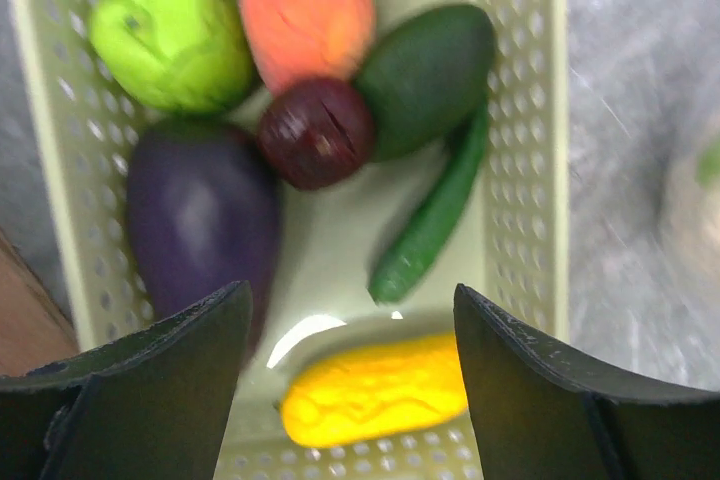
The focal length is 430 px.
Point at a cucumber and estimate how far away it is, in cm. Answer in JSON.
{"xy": [432, 220], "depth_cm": 23.5}
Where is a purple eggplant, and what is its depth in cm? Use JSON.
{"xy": [202, 215], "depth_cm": 18.6}
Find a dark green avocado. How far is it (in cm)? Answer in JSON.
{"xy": [427, 75], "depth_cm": 19.4}
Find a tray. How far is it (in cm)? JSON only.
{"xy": [532, 150], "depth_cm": 19.8}
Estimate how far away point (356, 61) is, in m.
0.200
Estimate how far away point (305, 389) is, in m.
0.234
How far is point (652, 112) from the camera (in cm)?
26.7
